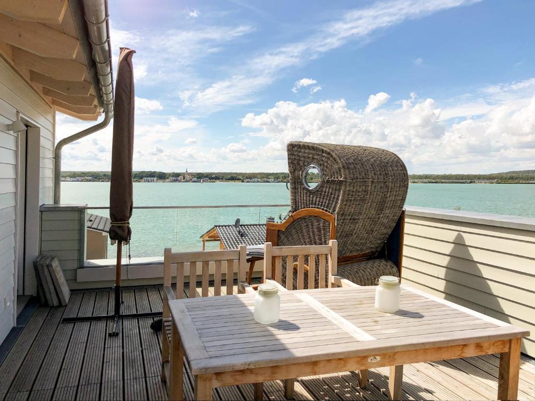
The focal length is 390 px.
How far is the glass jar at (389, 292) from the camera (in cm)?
198.7
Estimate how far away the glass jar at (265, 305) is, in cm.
176.2
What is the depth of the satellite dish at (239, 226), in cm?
550.8
